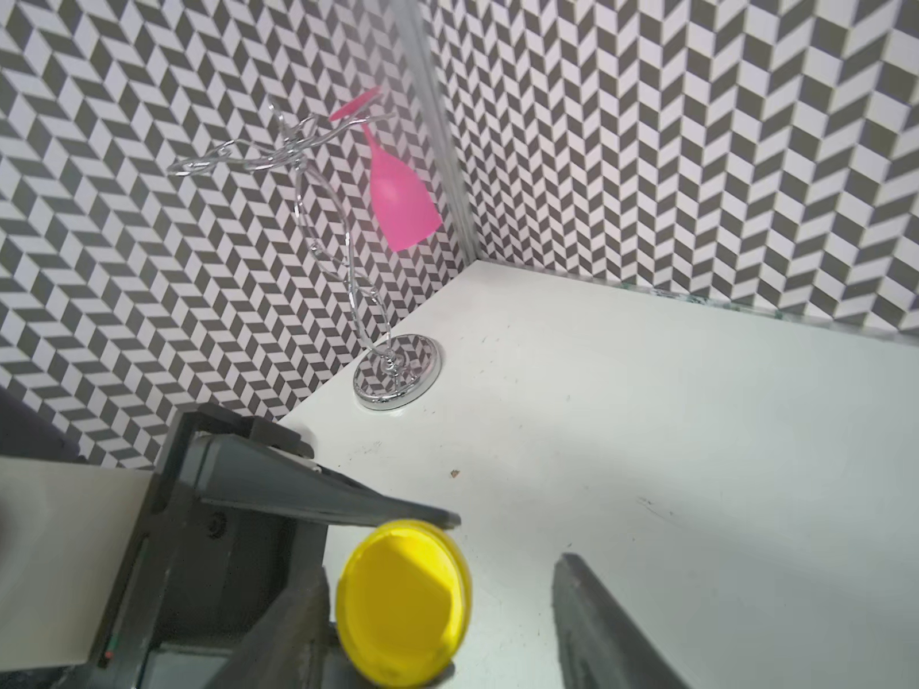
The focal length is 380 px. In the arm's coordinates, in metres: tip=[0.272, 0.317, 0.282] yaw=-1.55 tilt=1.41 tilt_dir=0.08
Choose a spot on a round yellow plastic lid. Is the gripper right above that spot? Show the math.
Round yellow plastic lid: pixel (403, 602)
Going straight down, the gripper lands at: (434, 581)
Gap right in the picture ≈ -0.007 m
Gap up in the picture ≈ -0.005 m
Picture right, in the arm's axes = (cos(yaw), sin(yaw)) = (cos(-1.55), sin(-1.55)) = (0.021, -1.000)
Picture up, in the arm's axes = (-sin(yaw), cos(yaw)) = (1.000, 0.021)
Move = gap right × picture right + gap up × picture up = -0.007 × (0.021, -1.000) + (-0.005) × (1.000, 0.021) = (-0.005, 0.007) m
New position = tip + move = (0.272, 0.317) + (-0.005, 0.007) = (0.267, 0.324) m
Length of the move = √((-0.005)² + 0.007²) = 0.009 m
Lined up (within 0.02 m)? 0.009 < 0.02, so yes
